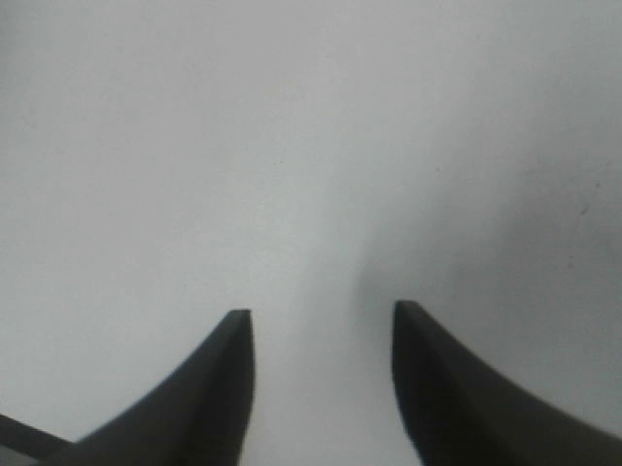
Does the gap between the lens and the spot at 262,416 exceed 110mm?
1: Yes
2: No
1
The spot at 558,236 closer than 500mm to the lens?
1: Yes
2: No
1
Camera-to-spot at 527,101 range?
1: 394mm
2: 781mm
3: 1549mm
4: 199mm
4
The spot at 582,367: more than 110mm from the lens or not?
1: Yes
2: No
1
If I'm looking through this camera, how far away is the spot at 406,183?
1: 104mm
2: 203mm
2
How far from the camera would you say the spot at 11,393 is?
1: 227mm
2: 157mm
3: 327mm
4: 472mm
1
